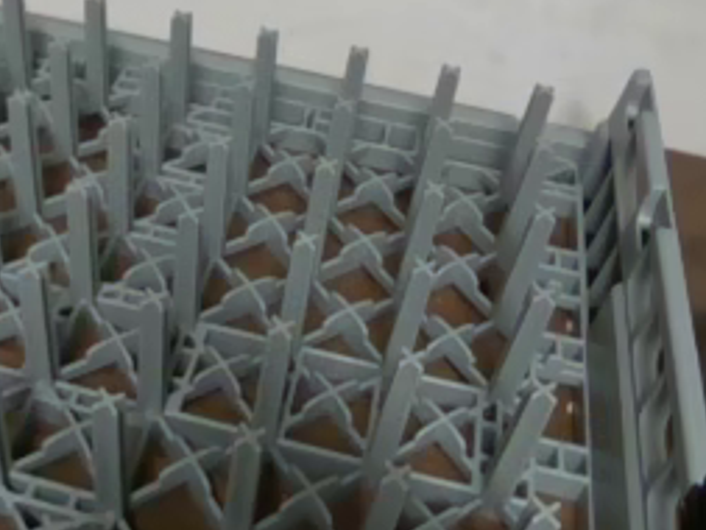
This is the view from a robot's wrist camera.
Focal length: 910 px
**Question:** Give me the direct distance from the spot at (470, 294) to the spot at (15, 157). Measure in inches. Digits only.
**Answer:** 10.6

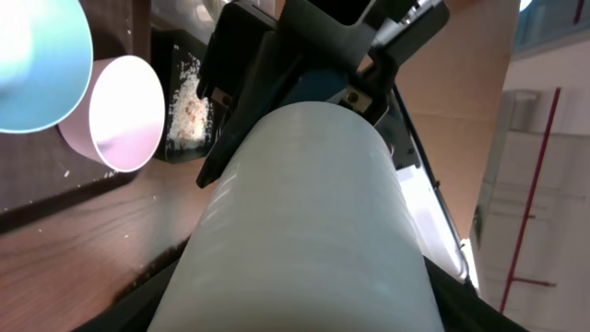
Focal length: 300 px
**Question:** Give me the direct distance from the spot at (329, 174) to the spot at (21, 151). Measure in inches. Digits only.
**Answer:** 11.4

